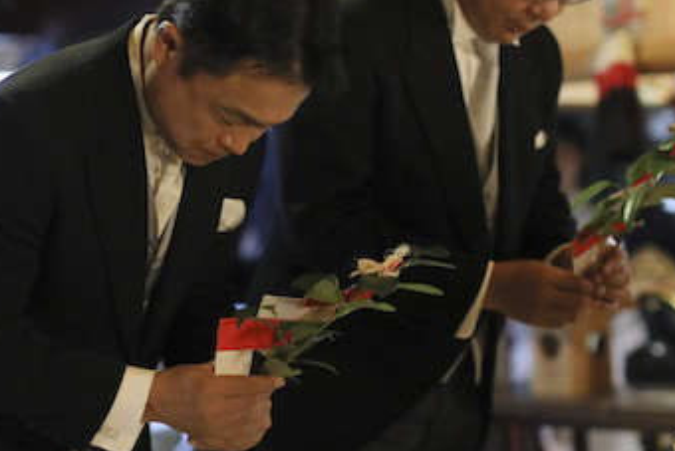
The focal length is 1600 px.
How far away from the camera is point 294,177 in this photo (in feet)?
8.04

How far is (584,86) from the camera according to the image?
456 centimetres

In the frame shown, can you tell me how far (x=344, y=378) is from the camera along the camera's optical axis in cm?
247

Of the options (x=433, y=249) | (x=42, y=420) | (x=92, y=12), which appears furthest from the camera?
(x=92, y=12)

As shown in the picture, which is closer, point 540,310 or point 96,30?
point 540,310

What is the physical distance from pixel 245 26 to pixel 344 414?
77cm

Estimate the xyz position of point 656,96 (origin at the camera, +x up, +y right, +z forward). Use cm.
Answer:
(46, 113, 578)

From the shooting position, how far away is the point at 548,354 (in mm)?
3924

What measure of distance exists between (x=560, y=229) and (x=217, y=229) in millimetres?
780

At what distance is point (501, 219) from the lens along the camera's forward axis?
2586 mm

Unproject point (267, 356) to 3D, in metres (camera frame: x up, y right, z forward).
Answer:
(-0.17, -0.09, 2.10)

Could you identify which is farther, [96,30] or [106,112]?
[96,30]

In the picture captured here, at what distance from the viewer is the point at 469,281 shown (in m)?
2.42

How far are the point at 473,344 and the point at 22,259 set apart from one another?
95 centimetres

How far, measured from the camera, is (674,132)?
7.85 ft

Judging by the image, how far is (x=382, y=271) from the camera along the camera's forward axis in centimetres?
209

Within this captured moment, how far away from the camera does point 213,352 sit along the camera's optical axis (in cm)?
224

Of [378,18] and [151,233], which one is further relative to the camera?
[378,18]

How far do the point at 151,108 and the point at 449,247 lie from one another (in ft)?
2.06

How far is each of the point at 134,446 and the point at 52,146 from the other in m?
0.43

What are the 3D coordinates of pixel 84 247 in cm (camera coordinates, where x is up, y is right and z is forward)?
(-3, -32, 201)

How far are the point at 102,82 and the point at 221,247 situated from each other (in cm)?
31

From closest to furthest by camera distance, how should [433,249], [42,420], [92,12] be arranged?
[42,420], [433,249], [92,12]
